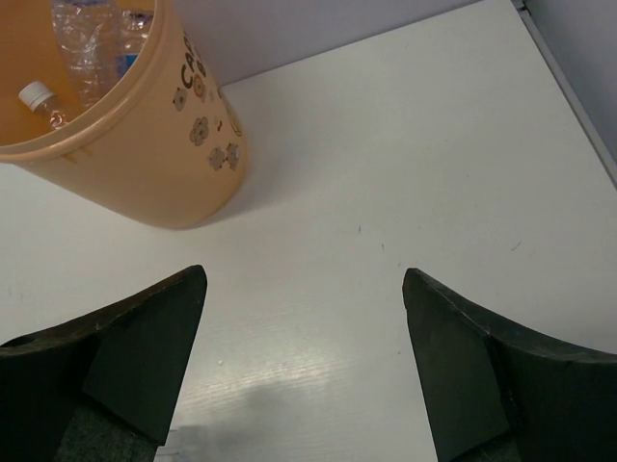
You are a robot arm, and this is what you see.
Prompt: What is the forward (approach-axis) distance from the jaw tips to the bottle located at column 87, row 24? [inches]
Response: 12.7 inches in the pointing direction.

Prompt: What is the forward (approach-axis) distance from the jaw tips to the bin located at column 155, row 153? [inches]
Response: 8.3 inches in the pointing direction.

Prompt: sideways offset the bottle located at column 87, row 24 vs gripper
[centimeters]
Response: My estimate is 23.1 centimeters to the left.

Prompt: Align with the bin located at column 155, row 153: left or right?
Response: Looks like left.

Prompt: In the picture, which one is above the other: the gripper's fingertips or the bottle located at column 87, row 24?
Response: The bottle located at column 87, row 24 appears above the gripper's fingertips in the picture.

